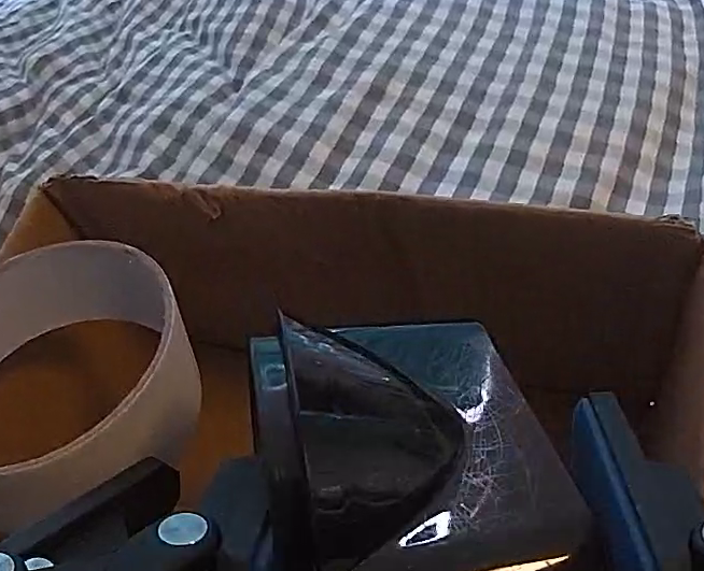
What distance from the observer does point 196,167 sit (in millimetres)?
354

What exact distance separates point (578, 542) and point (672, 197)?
0.255m

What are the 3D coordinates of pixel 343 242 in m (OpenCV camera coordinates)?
(-0.002, -0.012, 0.194)

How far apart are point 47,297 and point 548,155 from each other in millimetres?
243

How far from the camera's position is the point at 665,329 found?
18.1 centimetres

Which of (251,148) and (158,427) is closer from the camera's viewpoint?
(158,427)

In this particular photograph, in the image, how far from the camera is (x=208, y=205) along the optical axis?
201 millimetres

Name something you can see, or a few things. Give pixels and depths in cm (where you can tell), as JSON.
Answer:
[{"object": "ring", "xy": [69, 287]}, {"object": "cone-shaped hollow", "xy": [413, 438], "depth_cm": 10.0}]

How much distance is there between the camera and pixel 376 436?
0.099 meters

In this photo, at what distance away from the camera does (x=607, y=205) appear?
0.980ft

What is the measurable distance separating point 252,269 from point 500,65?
230 mm

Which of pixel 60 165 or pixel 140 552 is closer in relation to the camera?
pixel 140 552

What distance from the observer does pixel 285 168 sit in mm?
346

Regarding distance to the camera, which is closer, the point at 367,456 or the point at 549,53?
the point at 367,456

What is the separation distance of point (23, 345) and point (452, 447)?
0.562 ft

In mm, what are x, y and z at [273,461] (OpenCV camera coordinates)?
(-12, 26, 96)

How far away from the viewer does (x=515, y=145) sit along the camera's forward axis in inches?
12.96

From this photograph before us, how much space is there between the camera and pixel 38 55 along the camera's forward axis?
0.465 m
